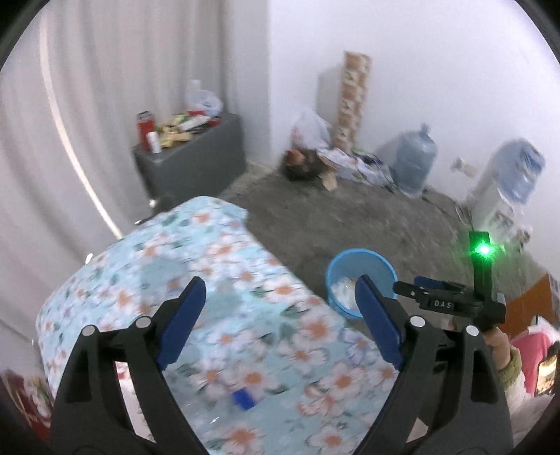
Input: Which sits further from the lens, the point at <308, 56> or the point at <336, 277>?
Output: point at <308, 56>
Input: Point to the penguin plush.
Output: Not in frame.
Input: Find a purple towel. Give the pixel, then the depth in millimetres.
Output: No purple towel in view.
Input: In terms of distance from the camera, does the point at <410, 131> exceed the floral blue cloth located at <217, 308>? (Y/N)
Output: Y.
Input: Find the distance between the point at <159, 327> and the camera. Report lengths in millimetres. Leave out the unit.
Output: 64
